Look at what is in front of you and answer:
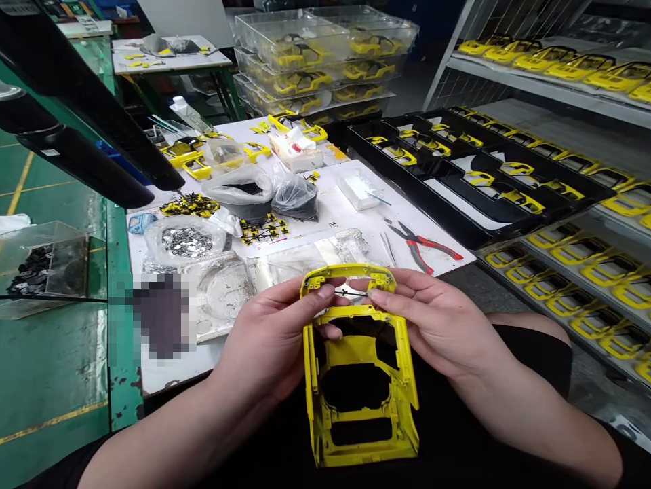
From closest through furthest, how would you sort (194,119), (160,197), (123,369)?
(123,369)
(160,197)
(194,119)

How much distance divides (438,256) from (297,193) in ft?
1.04

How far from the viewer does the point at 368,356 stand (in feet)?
0.78

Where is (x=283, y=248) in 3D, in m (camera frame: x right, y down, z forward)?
(-0.083, 0.011, 0.419)

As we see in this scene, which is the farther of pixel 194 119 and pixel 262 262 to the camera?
pixel 194 119

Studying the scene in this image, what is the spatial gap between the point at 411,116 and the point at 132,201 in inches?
35.62

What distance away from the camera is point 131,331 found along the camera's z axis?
33.4cm

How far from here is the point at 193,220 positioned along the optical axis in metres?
0.41

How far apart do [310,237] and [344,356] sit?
276mm

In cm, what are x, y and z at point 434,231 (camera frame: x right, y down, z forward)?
(23.2, -3.6, 45.6)

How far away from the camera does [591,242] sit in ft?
2.84

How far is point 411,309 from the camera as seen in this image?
19.5cm

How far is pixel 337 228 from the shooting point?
0.46m

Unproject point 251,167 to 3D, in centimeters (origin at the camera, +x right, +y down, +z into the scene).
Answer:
(-15.0, -20.6, 43.7)

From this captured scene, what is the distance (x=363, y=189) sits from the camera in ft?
1.65

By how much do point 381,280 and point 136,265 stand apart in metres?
0.47

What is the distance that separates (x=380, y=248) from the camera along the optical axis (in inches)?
17.00

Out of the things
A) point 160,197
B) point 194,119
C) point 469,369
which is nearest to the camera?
point 469,369

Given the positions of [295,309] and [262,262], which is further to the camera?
[262,262]

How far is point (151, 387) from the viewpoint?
29.5cm

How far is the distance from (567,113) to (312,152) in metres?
1.30

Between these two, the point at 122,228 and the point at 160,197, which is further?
the point at 160,197

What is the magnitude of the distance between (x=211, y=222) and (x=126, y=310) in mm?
231
